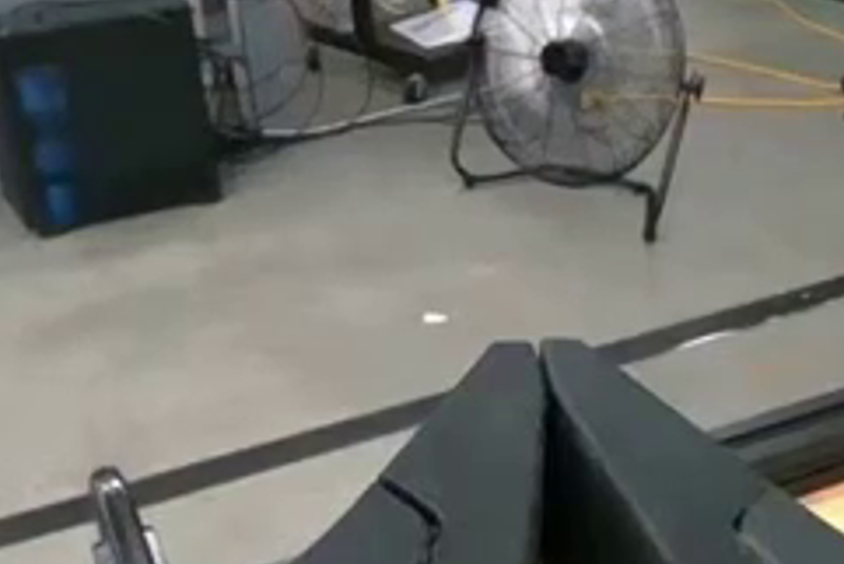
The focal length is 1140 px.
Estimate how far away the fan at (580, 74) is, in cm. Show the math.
Actual size ≈ 47.9 cm
Endpoints: (474, 43), (689, 107)
Apparent size = √((689 - 474)² + (107 - 43)²) = 224 px
Depth = focal length × actual size / apparent size = 1140 × 47.9 / 224 = 243.8 cm
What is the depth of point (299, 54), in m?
3.191
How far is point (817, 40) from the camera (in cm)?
332.8
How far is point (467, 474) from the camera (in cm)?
7.6
